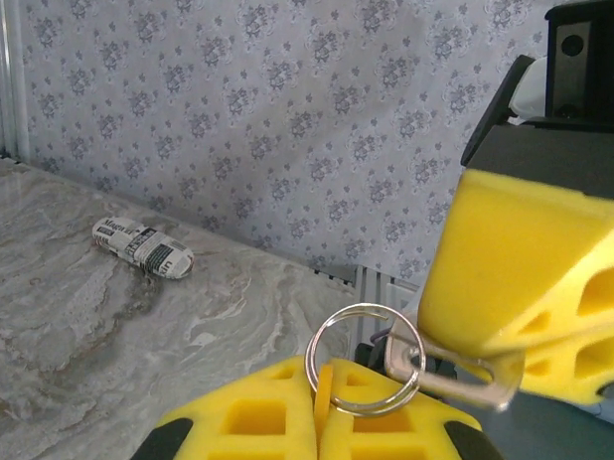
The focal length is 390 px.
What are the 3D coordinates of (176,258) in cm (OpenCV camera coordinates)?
(-19.4, 4.3, 58.2)

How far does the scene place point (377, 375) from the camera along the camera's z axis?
0.256ft

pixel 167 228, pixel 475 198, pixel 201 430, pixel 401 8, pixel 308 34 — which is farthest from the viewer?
pixel 167 228

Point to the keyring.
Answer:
(365, 307)

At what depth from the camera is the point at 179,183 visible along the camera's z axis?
0.770 metres

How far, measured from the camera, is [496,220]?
0.078 meters

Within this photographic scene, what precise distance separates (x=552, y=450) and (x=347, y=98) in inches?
23.95

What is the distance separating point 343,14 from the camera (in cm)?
58.6

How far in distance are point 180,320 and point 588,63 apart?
1.716 feet

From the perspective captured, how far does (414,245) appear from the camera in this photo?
74.6 centimetres

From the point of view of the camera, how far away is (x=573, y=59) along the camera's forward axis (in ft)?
0.365

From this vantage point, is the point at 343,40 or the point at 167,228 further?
the point at 167,228

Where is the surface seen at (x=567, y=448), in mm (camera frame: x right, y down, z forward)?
(378, 317, 552)

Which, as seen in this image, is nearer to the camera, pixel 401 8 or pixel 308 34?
pixel 401 8

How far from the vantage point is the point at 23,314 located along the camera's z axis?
469 mm

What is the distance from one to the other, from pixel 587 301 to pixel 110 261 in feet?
2.031

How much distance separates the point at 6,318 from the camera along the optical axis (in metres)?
0.457

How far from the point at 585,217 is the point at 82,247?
25.72 inches
